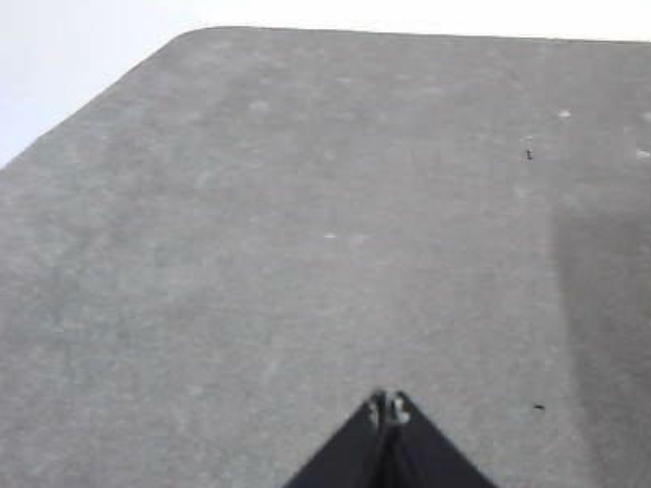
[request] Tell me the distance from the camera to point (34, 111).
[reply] around 80.8 centimeters
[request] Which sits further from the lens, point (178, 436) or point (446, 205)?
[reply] point (446, 205)
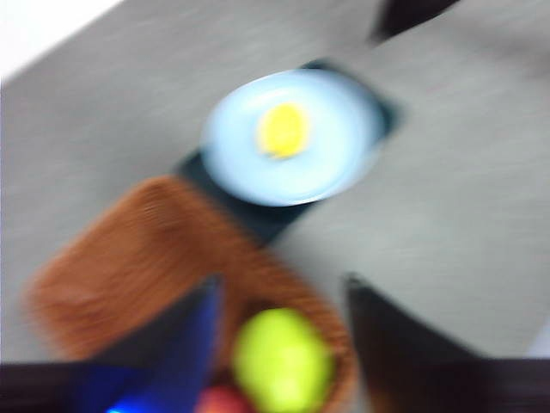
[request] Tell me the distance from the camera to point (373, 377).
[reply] around 10.2 centimeters
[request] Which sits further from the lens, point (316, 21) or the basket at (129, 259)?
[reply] point (316, 21)
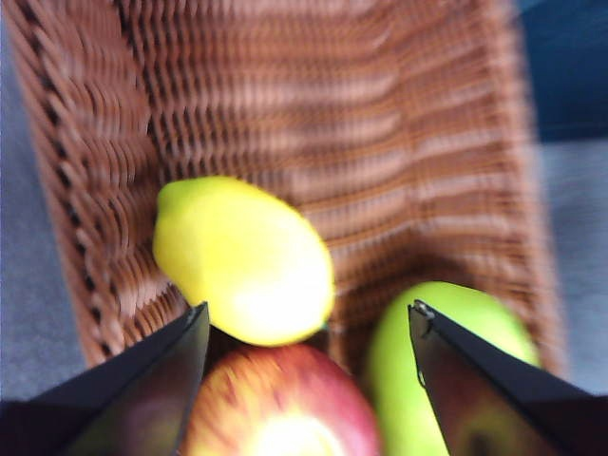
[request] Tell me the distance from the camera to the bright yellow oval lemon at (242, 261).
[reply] around 15.8 centimeters
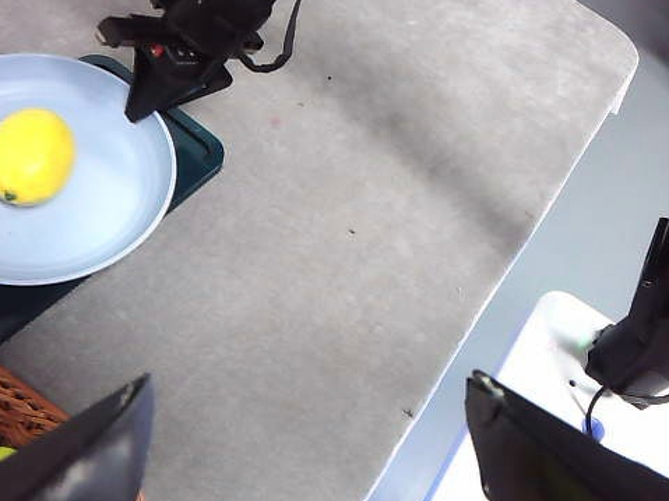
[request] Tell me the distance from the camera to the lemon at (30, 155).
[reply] around 44.6 centimeters
